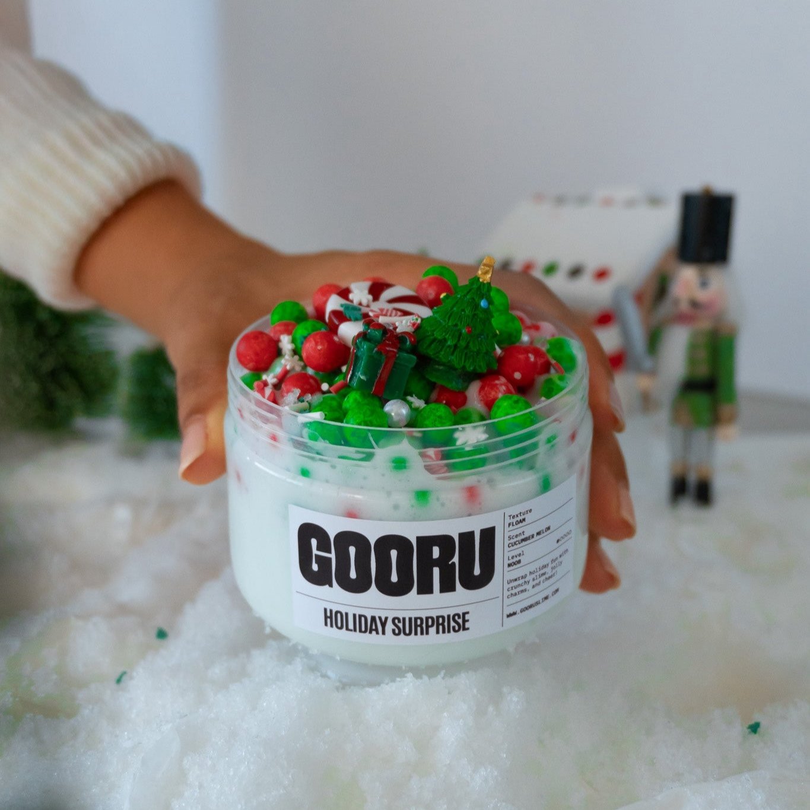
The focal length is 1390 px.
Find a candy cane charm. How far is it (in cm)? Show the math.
Position in the image: (372, 306)
Edge pixels: (326, 313), (423, 301)
Apparent span = sqrt((423 - 326)^2 + (313 - 301)^2) = 98 px
True span ≈ 2.6 cm
Distance from the camera = focal length * true span / apparent span = 1390 * 2.6 / 98 = 36.9 cm
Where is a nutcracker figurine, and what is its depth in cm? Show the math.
Position in the image: (696, 344)
Edge pixels: (694, 499), (706, 189)
Apparent span = sqrt((706 - 694)^2 + (499 - 189)^2) = 310 px
True span ≈ 12.1 cm
Distance from the camera = focal length * true span / apparent span = 1390 * 12.1 / 310 = 54.3 cm
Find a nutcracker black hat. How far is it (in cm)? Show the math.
Position in the image: (705, 228)
Edge pixels: (701, 263), (710, 189)
Apparent span = sqrt((710 - 701)^2 + (263 - 189)^2) = 75 px
True span ≈ 2.8 cm
Distance from the camera = focal length * true span / apparent span = 1390 * 2.8 / 75 = 51.9 cm
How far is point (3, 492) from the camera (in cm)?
51.5
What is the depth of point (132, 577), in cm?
44.9
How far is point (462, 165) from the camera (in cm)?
66.3
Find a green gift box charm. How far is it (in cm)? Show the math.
Position in the image: (381, 361)
Edge pixels: (376, 394), (386, 326)
Apparent span = sqrt((386 - 376)^2 + (394 - 326)^2) = 69 px
True span ≈ 1.7 cm
Distance from the camera = focal length * true span / apparent span = 1390 * 1.7 / 69 = 34.2 cm
